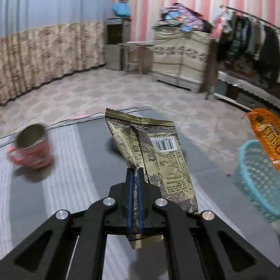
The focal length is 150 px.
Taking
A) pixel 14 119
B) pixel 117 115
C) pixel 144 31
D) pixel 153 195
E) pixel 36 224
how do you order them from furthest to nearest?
1. pixel 144 31
2. pixel 14 119
3. pixel 36 224
4. pixel 117 115
5. pixel 153 195

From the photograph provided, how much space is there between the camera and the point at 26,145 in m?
0.24

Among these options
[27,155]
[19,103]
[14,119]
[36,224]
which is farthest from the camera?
[19,103]

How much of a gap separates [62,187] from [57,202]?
33 mm

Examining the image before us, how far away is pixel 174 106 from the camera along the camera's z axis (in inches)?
60.77

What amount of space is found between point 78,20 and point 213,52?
2.18 meters

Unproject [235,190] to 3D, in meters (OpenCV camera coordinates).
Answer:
(0.193, 0.102, 0.249)

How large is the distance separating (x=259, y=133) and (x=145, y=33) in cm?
270.2

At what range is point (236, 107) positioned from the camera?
177.1cm

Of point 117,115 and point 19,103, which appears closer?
point 117,115

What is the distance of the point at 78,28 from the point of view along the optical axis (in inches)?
73.26

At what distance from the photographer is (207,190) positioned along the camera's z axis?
252mm

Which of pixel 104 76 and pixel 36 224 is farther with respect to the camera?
pixel 104 76

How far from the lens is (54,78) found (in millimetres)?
2157

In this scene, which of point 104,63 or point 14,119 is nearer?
point 14,119

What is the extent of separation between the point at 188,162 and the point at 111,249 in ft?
0.74

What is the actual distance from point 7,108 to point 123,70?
203.6 centimetres

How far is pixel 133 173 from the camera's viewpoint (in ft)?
0.37

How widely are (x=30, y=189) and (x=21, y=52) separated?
2.19 metres

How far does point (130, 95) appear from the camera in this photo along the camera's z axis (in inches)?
66.54

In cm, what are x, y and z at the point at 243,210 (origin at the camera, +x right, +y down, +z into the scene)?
(19.5, 13.3, 21.2)

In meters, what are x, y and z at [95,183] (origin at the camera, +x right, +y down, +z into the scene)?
(-0.078, 0.077, 0.249)

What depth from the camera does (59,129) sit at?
1.146 ft
